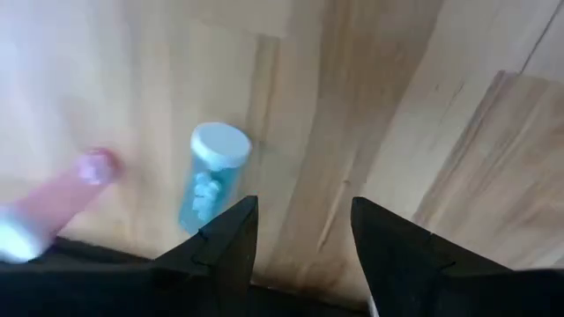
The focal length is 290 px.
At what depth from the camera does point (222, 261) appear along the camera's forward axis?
0.205ft

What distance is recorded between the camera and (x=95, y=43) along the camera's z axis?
0.452ft

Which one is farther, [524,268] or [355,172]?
[524,268]

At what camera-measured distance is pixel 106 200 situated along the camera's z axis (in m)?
0.196

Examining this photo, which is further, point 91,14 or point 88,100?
point 88,100

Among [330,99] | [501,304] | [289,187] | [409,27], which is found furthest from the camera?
[289,187]

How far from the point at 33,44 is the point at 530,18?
223mm

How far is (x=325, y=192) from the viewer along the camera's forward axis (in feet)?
0.546

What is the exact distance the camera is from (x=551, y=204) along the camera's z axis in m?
0.150

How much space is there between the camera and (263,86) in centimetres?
13.8

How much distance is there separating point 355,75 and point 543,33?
2.82 inches

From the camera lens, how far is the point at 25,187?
7.92 inches

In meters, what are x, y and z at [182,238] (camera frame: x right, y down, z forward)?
(-0.073, 0.056, 0.206)

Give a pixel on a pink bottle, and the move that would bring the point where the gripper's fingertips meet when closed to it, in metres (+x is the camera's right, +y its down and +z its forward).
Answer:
(54, 202), offset (-0.119, 0.001, 0.024)

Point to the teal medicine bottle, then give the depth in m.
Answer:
(210, 179), 0.148 m

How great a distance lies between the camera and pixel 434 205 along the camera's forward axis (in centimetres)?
16.1

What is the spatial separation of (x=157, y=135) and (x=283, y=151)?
72 mm

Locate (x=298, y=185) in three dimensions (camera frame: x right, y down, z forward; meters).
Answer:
(0.008, 0.014, 0.166)

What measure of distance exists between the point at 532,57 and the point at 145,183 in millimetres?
210
